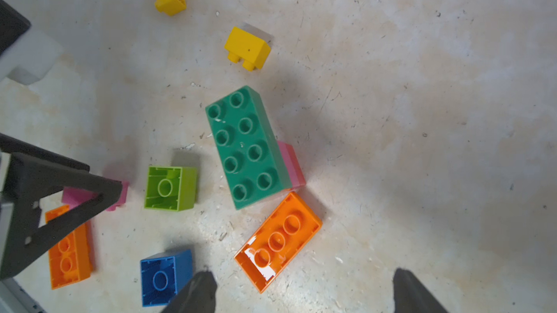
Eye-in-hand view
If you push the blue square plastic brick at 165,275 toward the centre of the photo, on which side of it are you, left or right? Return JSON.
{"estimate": "left"}
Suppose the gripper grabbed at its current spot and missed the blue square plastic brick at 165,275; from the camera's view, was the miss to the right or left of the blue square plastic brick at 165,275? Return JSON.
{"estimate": "right"}
